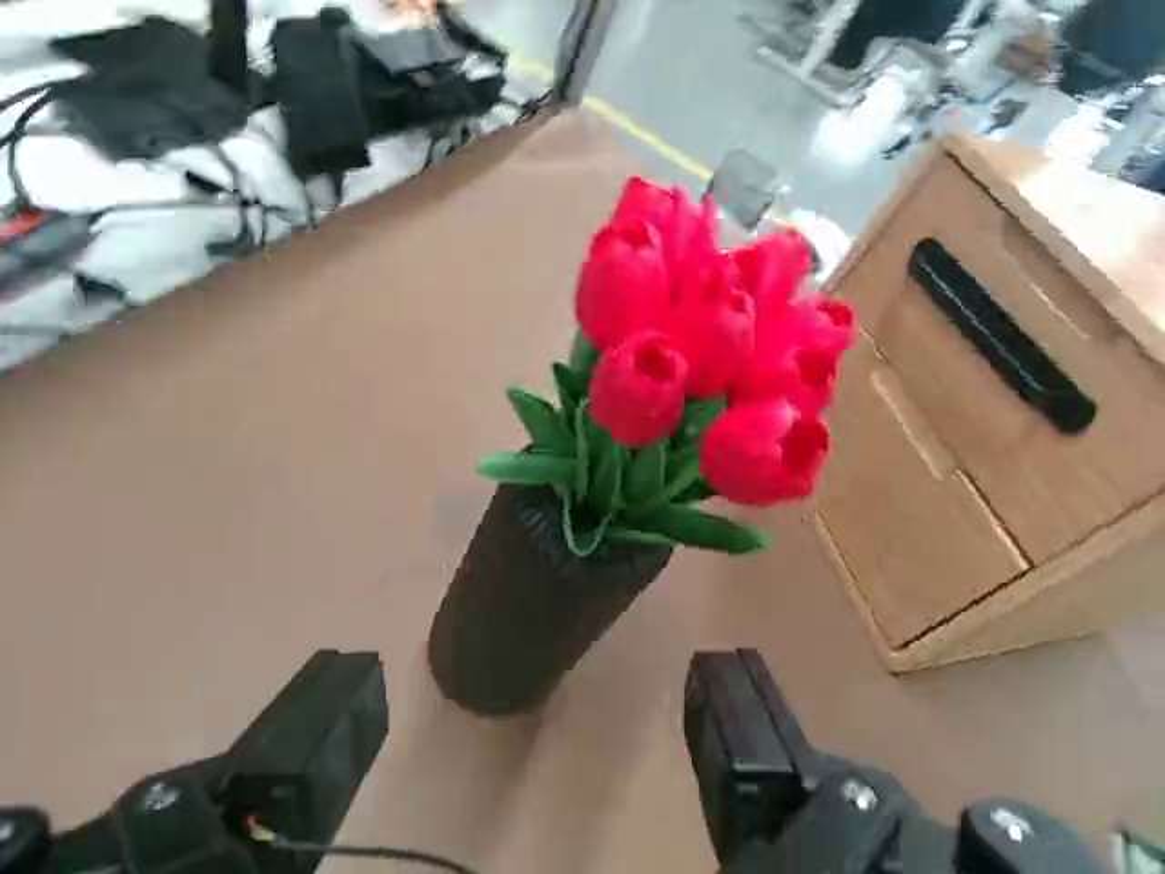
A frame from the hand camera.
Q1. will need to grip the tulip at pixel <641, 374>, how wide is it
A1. 31 millimeters.

